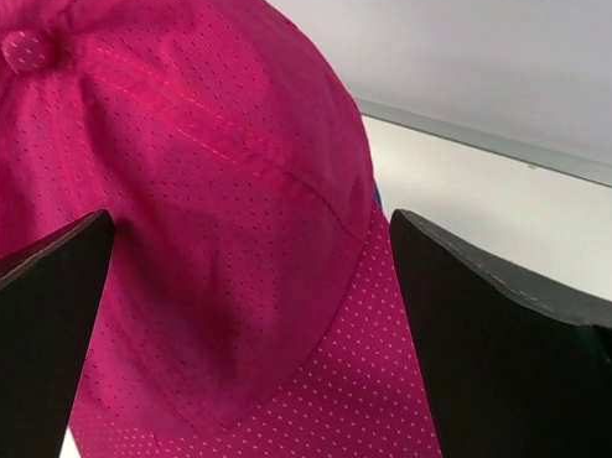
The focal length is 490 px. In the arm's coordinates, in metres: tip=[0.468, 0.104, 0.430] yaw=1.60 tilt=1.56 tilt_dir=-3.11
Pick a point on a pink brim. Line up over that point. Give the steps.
Pink brim: at (356, 401)
Going straight down, the gripper lands at: (254, 228)
Offset right in the image ≈ 0.006 m
Offset up in the image ≈ -0.037 m
Image right, in the arm's axes = (cos(yaw), sin(yaw)) = (cos(1.60), sin(1.60)) = (-0.029, 1.000)
Image up, in the arm's axes = (-sin(yaw), cos(yaw)) = (-1.000, -0.029)
Move = offset right × image right + offset up × image up = 0.006 × (-0.029, 1.000) + (-0.037) × (-1.000, -0.029) = (0.037, 0.007) m
Target = tip + move = (0.468, 0.104) + (0.037, 0.007) = (0.505, 0.111) m
Distance to move = √(0.037² + 0.007²) = 0.038 m
Lined up already (within 0.02 m)? 0.038 ≥ 0.02, so no
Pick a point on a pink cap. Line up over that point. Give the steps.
Pink cap: at (138, 87)
Going straight down, the gripper lands at: (254, 228)
Offset right in the image ≈ -0.019 m
Offset up in the image ≈ 0.034 m
Image right, in the arm's axes = (cos(yaw), sin(yaw)) = (cos(1.60), sin(1.60)) = (-0.029, 1.000)
Image up, in the arm's axes = (-sin(yaw), cos(yaw)) = (-1.000, -0.029)
Move = offset right × image right + offset up × image up = -0.019 × (-0.029, 1.000) + 0.034 × (-1.000, -0.029) = (-0.033, -0.020) m
Target = tip + move = (0.468, 0.104) + (-0.033, -0.020) = (0.435, 0.084) m
Distance to move = √((-0.033)² + (-0.020)²) = 0.039 m
Lined up already (within 0.02 m)? 0.039 ≥ 0.02, so no
